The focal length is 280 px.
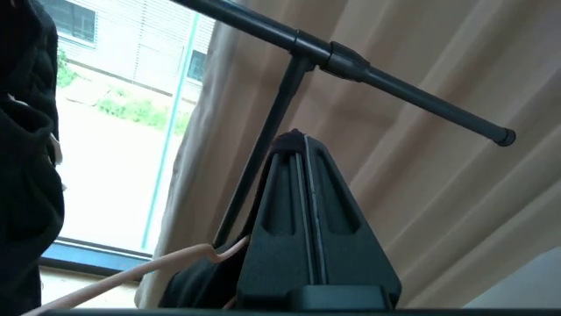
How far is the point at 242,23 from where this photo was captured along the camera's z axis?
285 millimetres

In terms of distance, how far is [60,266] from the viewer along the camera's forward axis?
1.051 meters

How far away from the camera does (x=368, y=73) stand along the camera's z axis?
0.304 meters

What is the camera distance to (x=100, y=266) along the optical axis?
42.43 inches

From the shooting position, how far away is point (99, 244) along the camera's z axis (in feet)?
3.735

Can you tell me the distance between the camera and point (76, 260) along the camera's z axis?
3.482 ft

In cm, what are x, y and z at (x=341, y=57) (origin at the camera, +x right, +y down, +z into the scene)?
(6.5, -10.6, 29.0)

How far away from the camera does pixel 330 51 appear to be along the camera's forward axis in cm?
29.0

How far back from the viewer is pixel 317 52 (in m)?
0.287

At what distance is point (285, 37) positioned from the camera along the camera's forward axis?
0.931 ft
